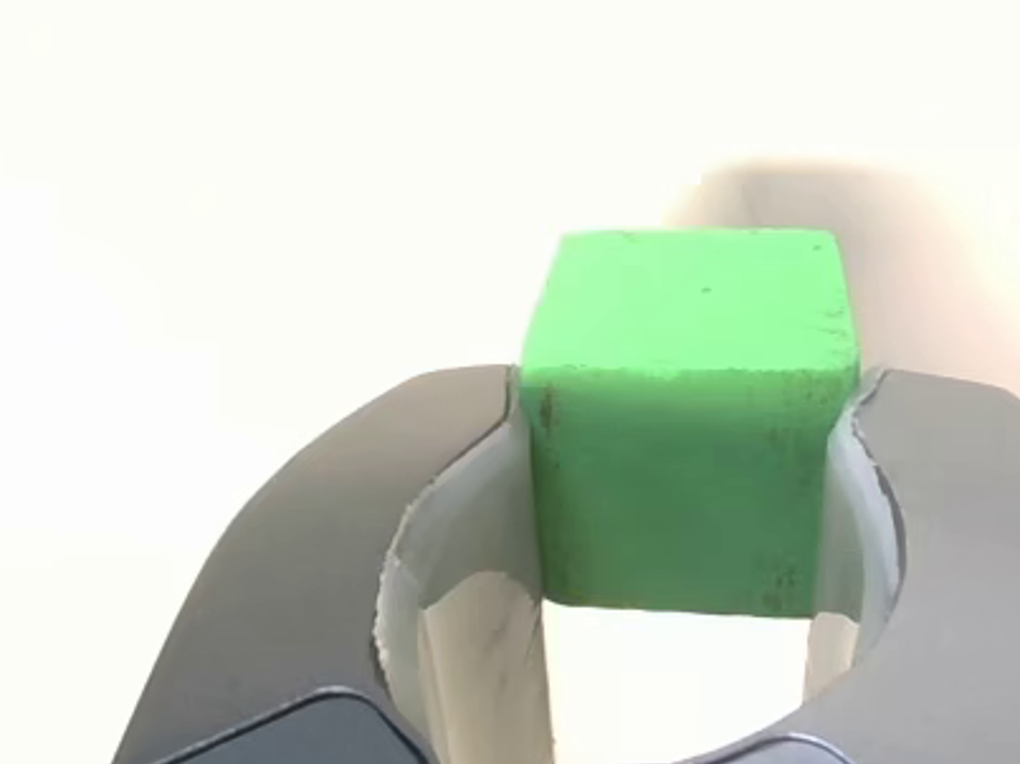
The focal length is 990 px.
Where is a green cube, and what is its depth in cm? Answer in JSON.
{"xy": [687, 355], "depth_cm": 10.6}
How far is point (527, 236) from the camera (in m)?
0.228
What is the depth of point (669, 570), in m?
0.117
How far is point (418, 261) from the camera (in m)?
0.236
